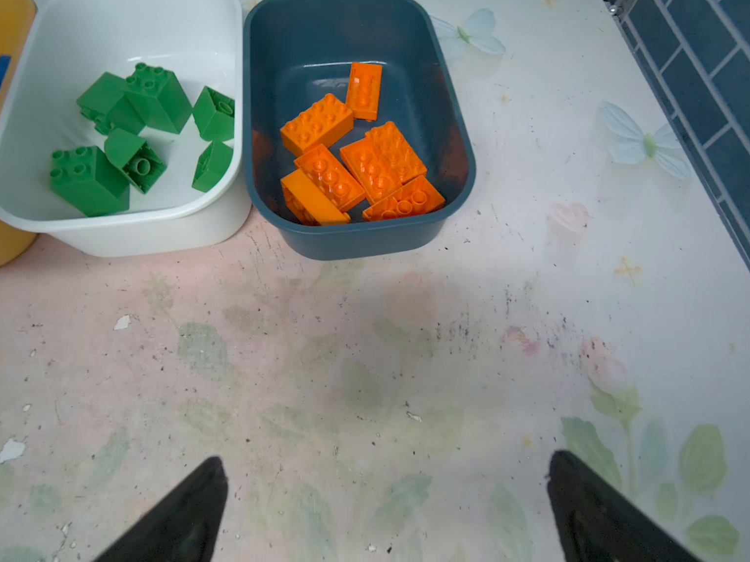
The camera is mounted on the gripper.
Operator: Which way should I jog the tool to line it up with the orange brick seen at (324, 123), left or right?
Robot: left
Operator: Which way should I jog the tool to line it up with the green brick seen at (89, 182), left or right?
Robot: left
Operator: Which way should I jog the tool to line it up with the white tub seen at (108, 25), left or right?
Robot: left
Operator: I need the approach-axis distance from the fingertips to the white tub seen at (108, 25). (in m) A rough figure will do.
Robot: 0.32 m
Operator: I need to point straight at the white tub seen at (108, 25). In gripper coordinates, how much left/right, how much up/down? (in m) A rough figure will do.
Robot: left 0.25 m, up 0.15 m
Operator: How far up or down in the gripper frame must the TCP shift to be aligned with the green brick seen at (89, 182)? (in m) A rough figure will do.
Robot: up 0.04 m
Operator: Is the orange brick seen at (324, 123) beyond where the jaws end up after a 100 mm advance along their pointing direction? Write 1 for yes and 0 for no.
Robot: 1
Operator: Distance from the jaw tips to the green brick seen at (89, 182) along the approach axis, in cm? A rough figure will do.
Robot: 20 cm
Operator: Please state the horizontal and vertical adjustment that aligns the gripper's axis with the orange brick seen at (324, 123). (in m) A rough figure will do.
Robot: left 0.05 m, up 0.07 m
